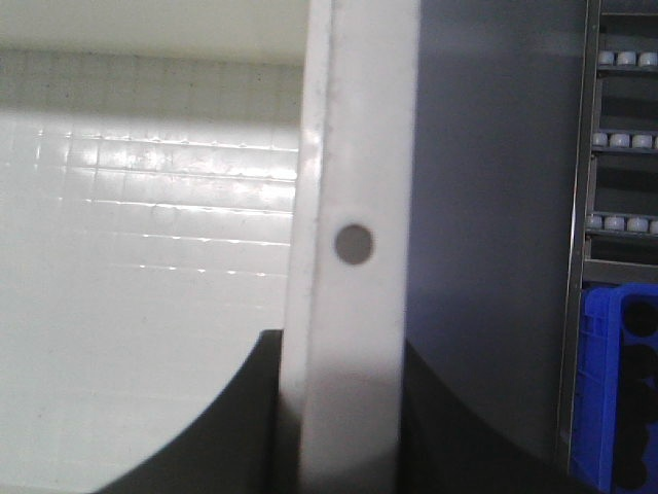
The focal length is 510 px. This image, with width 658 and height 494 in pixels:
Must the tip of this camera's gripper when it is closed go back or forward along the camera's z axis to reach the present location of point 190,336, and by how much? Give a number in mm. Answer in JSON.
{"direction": "forward", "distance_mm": 215}

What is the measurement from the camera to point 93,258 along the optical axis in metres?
0.354

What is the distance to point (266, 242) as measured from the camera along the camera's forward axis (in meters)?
0.345

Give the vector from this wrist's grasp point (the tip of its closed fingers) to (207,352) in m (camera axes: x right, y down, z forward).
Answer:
(-0.080, 0.049, 0.213)

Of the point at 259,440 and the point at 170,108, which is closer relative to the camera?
the point at 259,440

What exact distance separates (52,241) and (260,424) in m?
0.333

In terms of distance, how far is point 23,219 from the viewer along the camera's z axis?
36.5cm

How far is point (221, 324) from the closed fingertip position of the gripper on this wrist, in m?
0.228

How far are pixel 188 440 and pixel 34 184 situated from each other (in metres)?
0.359

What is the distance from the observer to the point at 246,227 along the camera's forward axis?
0.347 m

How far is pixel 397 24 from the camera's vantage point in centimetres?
8.7

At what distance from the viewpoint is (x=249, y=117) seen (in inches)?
14.23

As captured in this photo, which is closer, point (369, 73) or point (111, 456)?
point (369, 73)

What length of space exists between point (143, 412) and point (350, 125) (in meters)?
0.302

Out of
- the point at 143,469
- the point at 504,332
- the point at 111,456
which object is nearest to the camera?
the point at 143,469

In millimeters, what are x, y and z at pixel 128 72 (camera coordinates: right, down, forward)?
(-151, -119, 384)

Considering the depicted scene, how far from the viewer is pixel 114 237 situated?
0.357m

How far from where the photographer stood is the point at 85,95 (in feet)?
1.258

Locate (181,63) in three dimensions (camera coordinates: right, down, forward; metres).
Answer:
(-0.109, -0.123, 0.376)

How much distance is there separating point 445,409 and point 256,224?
273 millimetres

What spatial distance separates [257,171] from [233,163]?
0.018 meters

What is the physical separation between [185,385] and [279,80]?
0.214 meters

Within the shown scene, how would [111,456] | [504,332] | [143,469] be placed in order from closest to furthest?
[143,469] < [111,456] < [504,332]

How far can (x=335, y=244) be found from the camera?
8.2 cm

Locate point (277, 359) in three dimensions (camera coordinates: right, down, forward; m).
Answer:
(-0.010, 0.025, 0.100)

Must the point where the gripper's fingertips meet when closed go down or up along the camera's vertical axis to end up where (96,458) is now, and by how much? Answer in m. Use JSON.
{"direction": "down", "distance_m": 0.111}

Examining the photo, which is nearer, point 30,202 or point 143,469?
point 143,469
